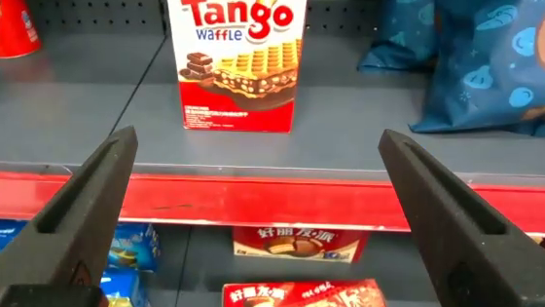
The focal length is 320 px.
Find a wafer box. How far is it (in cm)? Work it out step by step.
Pixel: (239, 51)
Endpoints: (174, 52), (301, 52)
Apparent size = 301 − 174 = 127 px
Actual size ≈ 10.6 cm
Depth = focal length × actual size ÷ apparent size = 320 × 10.6 ÷ 127 = 26.7 cm
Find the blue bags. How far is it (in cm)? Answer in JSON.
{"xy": [474, 51], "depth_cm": 27.1}
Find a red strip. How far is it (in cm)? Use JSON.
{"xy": [250, 202], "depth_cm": 26.4}
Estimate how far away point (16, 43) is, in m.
0.430
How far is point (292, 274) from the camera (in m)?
0.635
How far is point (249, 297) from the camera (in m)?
0.506
